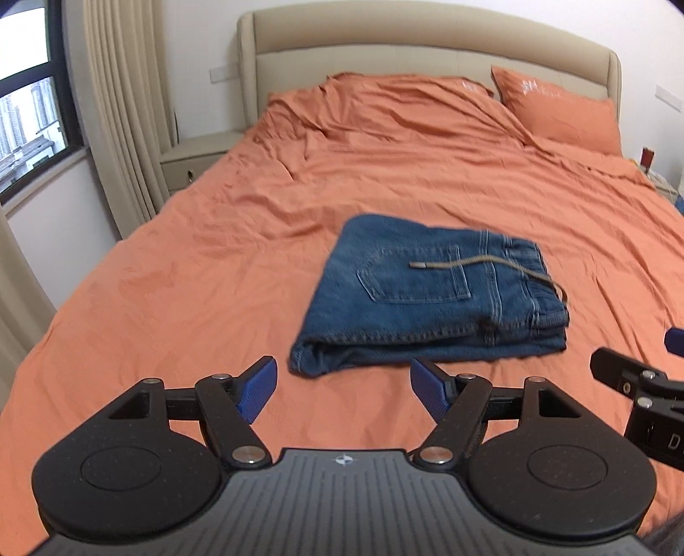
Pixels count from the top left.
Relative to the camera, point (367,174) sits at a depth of 71.9 cm.
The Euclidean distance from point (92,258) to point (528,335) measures 151.3 cm.
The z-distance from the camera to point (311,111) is 105.6 cm.
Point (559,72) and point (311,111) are 126.8 cm apart.
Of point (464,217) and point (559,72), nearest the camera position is point (464,217).
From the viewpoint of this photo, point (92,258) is 105.5 cm away.
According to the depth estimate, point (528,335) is 33.8 cm from the camera.
